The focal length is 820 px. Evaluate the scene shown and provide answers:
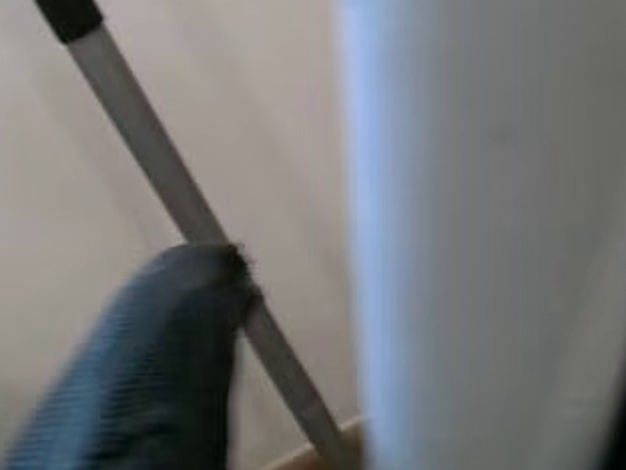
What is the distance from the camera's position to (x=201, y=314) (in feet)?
0.261

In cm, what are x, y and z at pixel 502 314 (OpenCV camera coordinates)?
(1.5, 0.6, 6.3)

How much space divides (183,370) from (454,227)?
0.092ft

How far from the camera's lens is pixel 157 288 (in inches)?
3.16

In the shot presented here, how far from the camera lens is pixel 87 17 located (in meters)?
0.345

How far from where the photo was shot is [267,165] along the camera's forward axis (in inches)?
25.00

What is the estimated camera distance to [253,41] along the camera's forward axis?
571 millimetres

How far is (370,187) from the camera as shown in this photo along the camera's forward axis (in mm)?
64

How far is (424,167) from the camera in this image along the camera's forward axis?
60 millimetres

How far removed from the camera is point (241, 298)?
8.8cm

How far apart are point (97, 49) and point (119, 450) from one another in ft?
1.041

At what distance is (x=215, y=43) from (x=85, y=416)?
0.520 meters

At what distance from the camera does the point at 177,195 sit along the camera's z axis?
40.5 centimetres

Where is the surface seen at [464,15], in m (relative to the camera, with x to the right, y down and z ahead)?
(0.011, -0.016, 0.057)

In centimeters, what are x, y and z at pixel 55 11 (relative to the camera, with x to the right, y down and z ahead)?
(-10.8, -9.4, 33.5)
